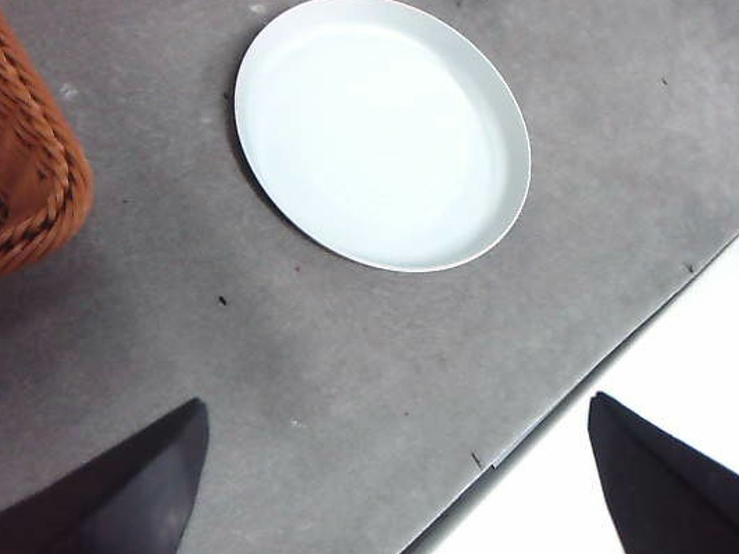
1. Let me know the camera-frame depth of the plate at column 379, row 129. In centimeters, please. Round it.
39cm.
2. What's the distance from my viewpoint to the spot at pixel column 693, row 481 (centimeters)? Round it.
9cm.
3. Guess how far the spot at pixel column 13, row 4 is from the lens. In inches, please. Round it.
14in.
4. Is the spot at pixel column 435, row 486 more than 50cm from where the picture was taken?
No.
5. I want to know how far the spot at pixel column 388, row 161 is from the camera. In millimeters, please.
385mm.
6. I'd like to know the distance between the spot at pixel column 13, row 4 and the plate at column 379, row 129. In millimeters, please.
209mm.
